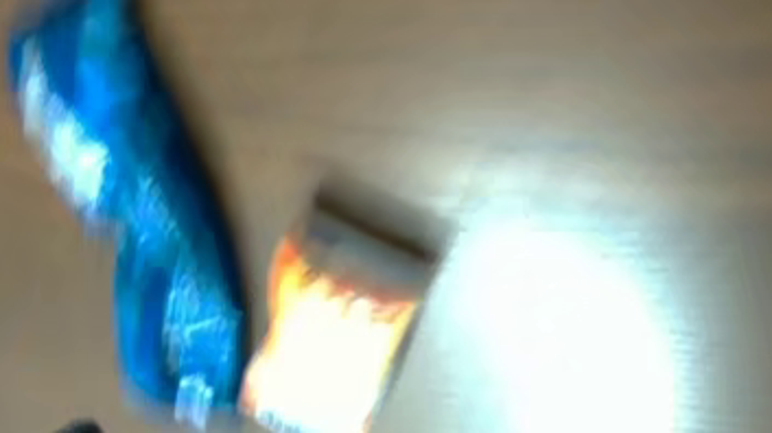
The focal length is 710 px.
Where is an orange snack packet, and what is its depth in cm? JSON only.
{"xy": [351, 272], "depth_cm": 25.4}
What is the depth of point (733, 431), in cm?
25.2
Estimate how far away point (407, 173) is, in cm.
25.1
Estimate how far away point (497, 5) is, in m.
0.220
